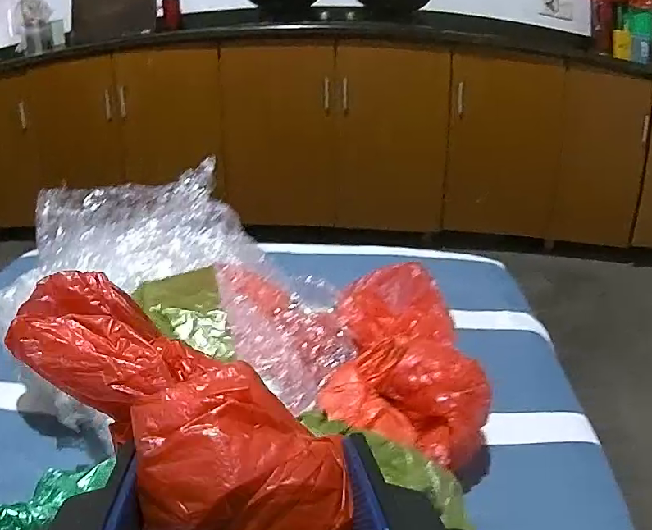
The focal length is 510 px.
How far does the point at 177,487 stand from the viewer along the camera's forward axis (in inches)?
3.57

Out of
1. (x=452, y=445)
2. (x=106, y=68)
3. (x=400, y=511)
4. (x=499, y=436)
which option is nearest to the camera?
(x=400, y=511)

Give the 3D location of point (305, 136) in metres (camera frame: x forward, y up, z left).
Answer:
(1.658, 0.429, 0.060)

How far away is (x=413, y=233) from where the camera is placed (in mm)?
1819

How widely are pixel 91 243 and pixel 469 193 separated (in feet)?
5.254

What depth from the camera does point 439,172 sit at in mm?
1690

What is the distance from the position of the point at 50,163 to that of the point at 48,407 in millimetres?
1716

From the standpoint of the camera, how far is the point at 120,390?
0.377 feet

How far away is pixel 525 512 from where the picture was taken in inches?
9.25

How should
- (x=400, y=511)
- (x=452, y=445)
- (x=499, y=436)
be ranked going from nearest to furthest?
(x=400, y=511)
(x=452, y=445)
(x=499, y=436)

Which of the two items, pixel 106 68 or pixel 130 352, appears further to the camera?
pixel 106 68

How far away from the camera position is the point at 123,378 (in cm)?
11.6

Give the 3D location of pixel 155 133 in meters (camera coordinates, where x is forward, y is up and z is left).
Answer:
(1.656, 0.471, 0.578)

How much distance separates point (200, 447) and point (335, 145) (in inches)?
64.26

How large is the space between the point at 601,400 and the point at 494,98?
39.59 inches

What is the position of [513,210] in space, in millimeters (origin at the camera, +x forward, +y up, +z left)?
(1732, 206, -679)

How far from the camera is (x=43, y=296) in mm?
127

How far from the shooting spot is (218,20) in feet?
6.496

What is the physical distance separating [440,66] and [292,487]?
1651 mm

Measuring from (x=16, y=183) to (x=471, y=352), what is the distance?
193.8cm

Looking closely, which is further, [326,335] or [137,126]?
[137,126]

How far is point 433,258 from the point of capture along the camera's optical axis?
0.527 m

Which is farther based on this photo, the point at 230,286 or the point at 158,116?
the point at 158,116
